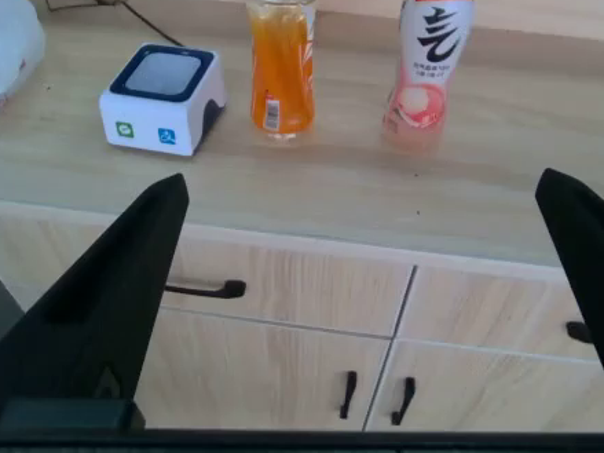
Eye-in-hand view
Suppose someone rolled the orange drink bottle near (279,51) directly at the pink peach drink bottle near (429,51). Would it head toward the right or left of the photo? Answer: right
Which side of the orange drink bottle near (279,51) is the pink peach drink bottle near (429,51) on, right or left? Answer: right
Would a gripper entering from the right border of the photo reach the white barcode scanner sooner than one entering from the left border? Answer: no
